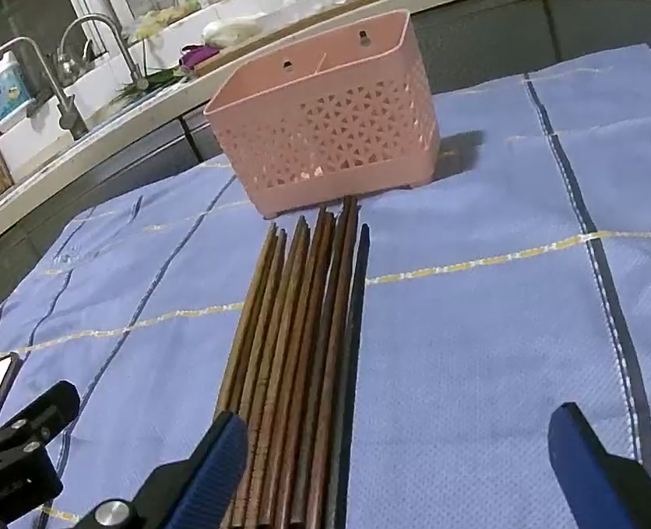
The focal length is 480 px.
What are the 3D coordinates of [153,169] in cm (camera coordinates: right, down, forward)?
(-30.9, -17.0, 80.7)

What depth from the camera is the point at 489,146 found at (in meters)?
0.353

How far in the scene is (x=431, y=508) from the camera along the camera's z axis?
159 millimetres

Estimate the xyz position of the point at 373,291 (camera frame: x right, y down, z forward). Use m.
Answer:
(0.027, 0.015, 0.270)

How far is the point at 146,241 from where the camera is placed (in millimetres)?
475

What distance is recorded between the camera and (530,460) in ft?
0.508

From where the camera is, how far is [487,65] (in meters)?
0.844

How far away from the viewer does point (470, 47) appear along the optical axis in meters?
0.823

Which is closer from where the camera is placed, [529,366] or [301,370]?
[529,366]

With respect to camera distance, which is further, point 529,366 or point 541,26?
point 541,26

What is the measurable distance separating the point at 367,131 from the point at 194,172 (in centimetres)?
34.9

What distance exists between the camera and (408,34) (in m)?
0.316

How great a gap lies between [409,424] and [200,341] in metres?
0.159

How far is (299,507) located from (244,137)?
0.270m

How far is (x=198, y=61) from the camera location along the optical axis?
1.017 m

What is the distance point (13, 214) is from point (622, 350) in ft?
3.105

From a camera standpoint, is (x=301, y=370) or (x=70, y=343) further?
(x=70, y=343)
